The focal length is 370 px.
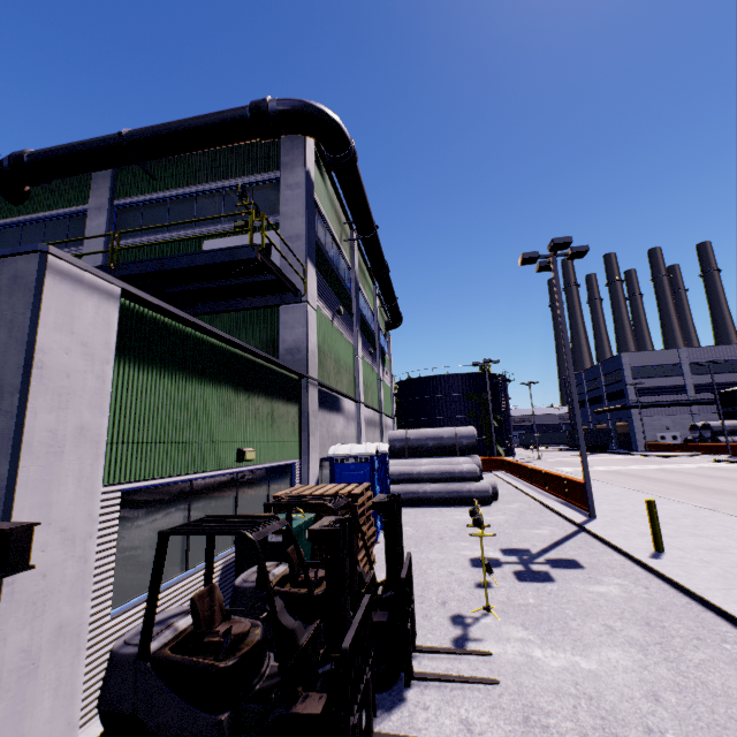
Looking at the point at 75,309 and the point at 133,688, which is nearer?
the point at 133,688

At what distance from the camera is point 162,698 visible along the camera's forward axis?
3371 mm

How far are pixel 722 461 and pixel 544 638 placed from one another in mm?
40285

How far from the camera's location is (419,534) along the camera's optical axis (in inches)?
471

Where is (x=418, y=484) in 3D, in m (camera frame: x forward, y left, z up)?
(17.64, -2.40, -5.54)

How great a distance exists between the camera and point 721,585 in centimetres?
679

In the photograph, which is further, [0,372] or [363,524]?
[363,524]

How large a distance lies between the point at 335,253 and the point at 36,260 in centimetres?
1487

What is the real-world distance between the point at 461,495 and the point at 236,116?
1715 cm

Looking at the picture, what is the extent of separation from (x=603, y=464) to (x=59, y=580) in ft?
140

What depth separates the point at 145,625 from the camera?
11.6 ft

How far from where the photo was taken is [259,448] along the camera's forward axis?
848cm

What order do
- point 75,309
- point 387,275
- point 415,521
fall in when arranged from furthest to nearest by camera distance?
1. point 387,275
2. point 415,521
3. point 75,309

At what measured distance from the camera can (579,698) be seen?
168 inches

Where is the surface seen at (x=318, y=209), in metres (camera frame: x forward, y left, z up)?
(15.20, 2.07, 6.58)

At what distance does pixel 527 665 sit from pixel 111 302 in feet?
23.5

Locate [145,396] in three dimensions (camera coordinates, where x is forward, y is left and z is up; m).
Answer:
(5.25, 3.18, -0.40)

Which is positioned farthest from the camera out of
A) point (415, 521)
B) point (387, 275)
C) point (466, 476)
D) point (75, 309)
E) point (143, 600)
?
point (387, 275)

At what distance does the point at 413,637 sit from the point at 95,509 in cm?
449

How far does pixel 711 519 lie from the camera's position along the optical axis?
1166cm

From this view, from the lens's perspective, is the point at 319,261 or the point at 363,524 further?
the point at 319,261

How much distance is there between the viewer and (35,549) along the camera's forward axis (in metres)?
3.48

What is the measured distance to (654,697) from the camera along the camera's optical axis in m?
4.23
